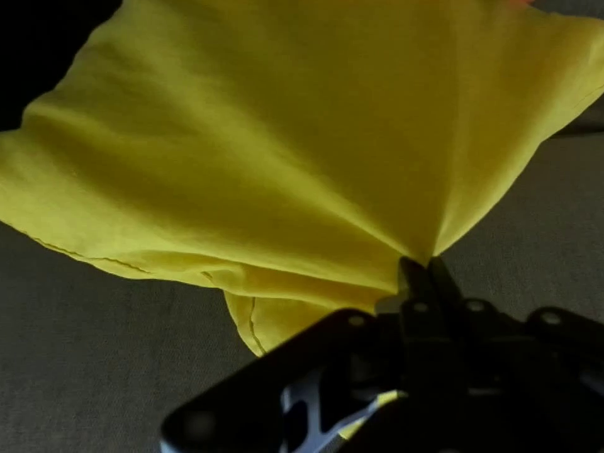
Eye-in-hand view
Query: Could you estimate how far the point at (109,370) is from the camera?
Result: 521 millimeters
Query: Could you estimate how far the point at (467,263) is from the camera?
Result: 538 millimeters
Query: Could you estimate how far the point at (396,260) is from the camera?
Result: 168 millimeters
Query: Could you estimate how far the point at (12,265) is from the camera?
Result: 585 millimeters
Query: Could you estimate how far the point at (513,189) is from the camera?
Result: 598 millimeters
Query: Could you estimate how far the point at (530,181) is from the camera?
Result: 606 millimeters
